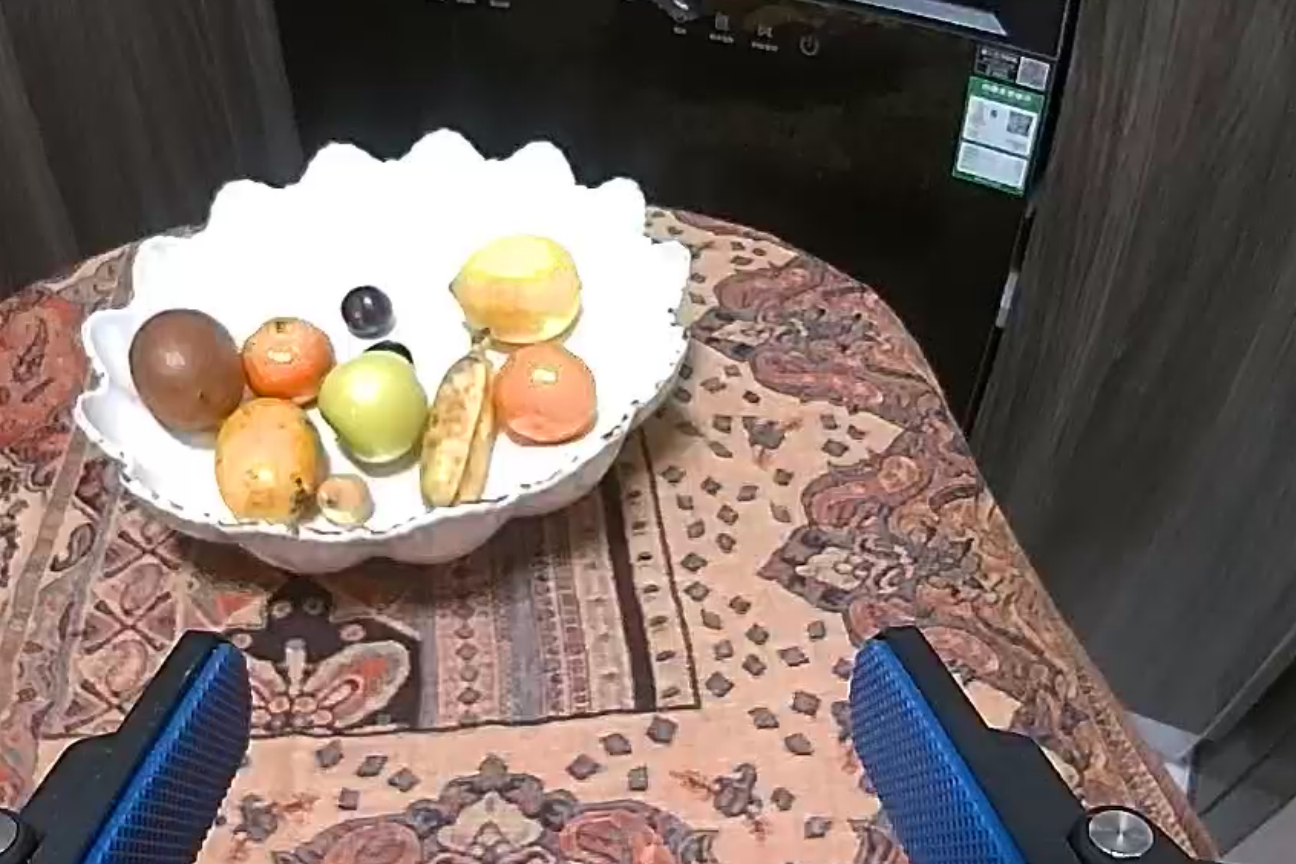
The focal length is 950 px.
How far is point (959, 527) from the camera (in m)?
0.383
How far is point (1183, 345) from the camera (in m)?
0.488
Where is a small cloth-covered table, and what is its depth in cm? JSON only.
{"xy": [535, 861], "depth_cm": 28.7}
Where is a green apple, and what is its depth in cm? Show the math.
Pixel: (373, 405)
Edges: (351, 359), (403, 463)
Apparent span = √((403 − 351)² + (463 − 359)²) = 116 px
Actual span ≈ 5.0 cm
Distance from the camera = focal length × actual span / apparent span = 950 × 5.0 / 116 = 40.9 cm
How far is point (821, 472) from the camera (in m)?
0.406
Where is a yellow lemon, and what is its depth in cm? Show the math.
Pixel: (518, 288)
Edges: (456, 300), (581, 282)
Apparent span = √((581 − 456)² + (300 − 282)²) = 126 px
Actual span ≈ 6.0 cm
Distance from the camera = focal length × actual span / apparent span = 950 × 6.0 / 126 = 45.2 cm
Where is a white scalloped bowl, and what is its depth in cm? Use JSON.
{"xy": [625, 293], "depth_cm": 45.1}
